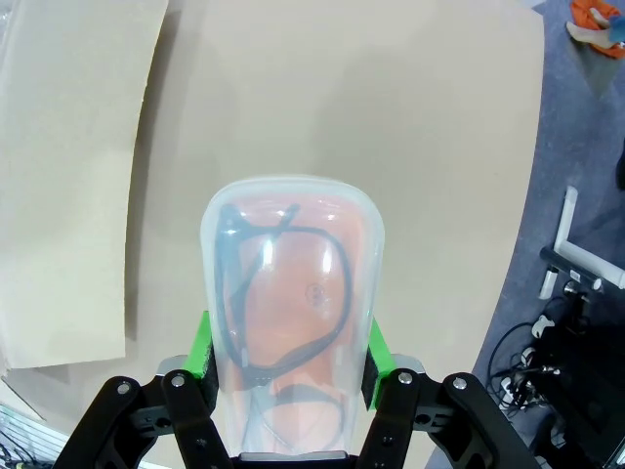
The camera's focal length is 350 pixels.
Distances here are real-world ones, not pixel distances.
- Calculate the distance from the spot at pixel (509, 449) to the spot at pixel (467, 398). Roughly is fine. Answer in a sentence.
- distance from the spot at pixel (509, 449) to the spot at pixel (467, 398) is roughly 2 cm
- If I'm looking through this camera, how far away is the spot at pixel (580, 413)? Roughly is fine. Answer in a sentence.
- Seen from the camera, the spot at pixel (580, 413) lies at a depth of 96 cm.
- Given the spot at pixel (467, 398) and the spot at pixel (220, 131), return the one closer to the camera. Answer in a sentence.
- When the spot at pixel (467, 398) and the spot at pixel (220, 131) are compared by distance to the camera, the closer is the spot at pixel (467, 398).
- Depth to the spot at pixel (303, 125), please. Roughly is fine. Answer in a sentence.
- The depth at the spot at pixel (303, 125) is 27 cm.
- distance camera the spot at pixel (53, 272)
Roughly is fine. Answer in a sentence.
- Along the camera's viewing axis, the spot at pixel (53, 272) is 23 cm out.
